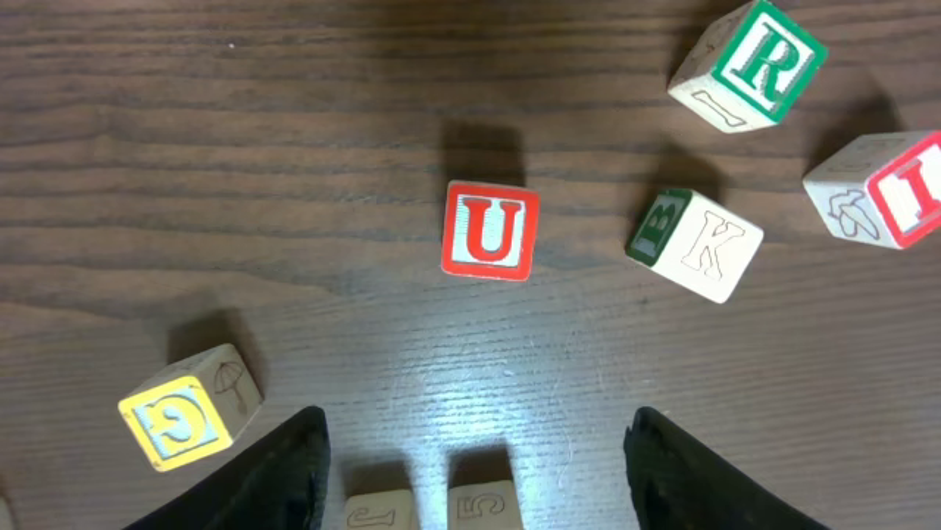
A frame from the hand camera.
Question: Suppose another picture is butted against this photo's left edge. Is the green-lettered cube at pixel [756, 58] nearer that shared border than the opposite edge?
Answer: no

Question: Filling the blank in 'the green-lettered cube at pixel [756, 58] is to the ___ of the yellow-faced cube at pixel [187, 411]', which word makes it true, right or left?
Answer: right

